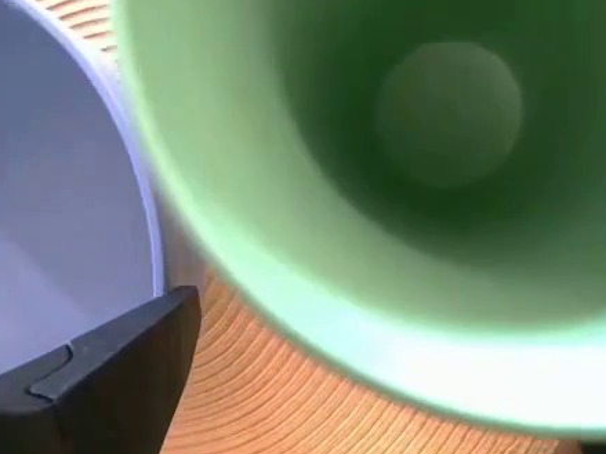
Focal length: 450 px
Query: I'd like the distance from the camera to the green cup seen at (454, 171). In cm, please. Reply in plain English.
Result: From where the picture was taken, the green cup seen at (454, 171) is about 15.2 cm away.
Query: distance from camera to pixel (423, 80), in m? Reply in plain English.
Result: The distance from the camera to pixel (423, 80) is 0.150 m.
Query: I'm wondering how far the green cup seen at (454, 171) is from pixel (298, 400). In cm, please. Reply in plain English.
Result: The actual distance between pixel (298, 400) and the green cup seen at (454, 171) is close to 11.1 cm.
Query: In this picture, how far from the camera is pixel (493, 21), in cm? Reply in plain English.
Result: The camera is separated from pixel (493, 21) by 13.1 cm.
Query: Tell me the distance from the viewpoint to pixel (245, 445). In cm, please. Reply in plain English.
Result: The distance between the lens and pixel (245, 445) is 19.3 cm.
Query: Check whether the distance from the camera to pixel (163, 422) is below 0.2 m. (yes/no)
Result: Yes.
